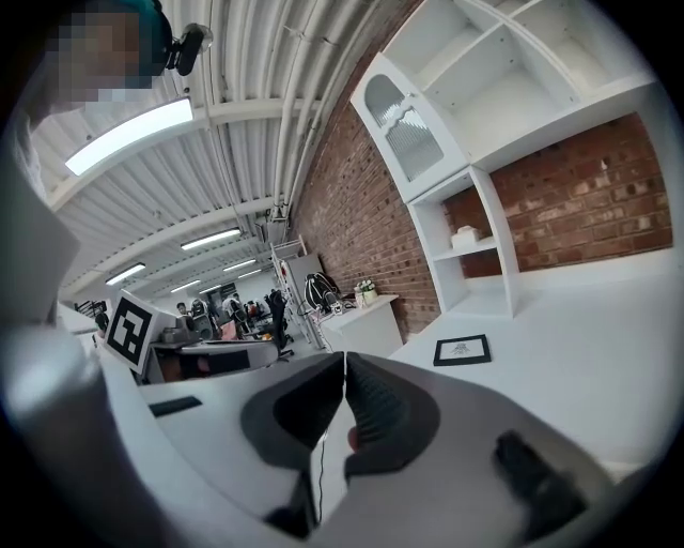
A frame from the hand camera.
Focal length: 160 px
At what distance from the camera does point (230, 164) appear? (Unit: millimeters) 1644 mm
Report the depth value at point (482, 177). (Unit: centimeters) 40.3 cm
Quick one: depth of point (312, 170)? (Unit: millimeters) 1923 mm
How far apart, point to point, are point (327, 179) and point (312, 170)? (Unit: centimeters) 44.1 cm
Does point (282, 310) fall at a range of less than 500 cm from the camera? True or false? True
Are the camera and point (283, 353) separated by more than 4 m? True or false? False
